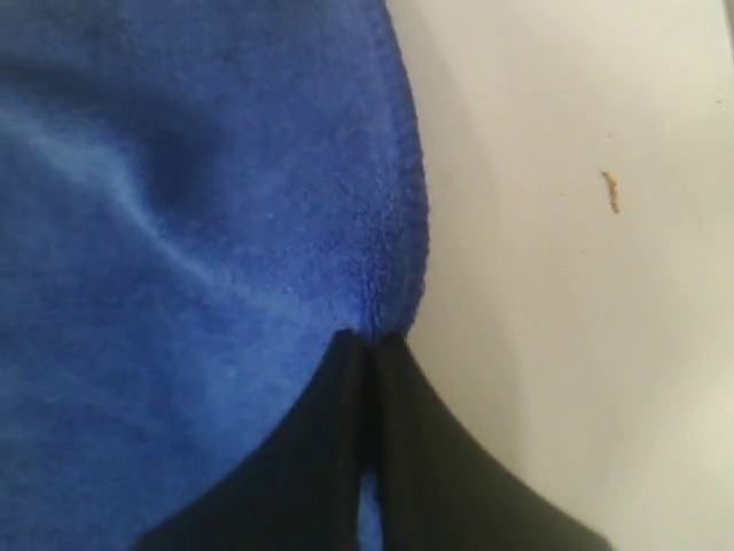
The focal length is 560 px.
- What's the camera's distance to point column 627, row 341 in cm? Answer in a sentence.
- Point column 627, row 341 appears at a camera distance of 19.7 centimetres.
- Depth reading at point column 67, row 351 in cm? Answer in a sentence.
- Point column 67, row 351 has a depth from the camera of 17.3 centimetres.
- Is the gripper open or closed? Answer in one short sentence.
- The gripper is closed.
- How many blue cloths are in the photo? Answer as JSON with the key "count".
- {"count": 1}
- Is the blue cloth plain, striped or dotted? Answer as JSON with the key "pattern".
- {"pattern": "plain"}
- In three-dimensional space, how far apart are point column 68, row 286 and the towel seen at column 173, row 230 in cm? Answer in a sentence.
- The estimated distance from the towel seen at column 173, row 230 to point column 68, row 286 is 3.6 centimetres.
- Is the distance from the camera to the towel seen at column 173, row 230 smaller than the distance from the camera to point column 436, row 439?
- no
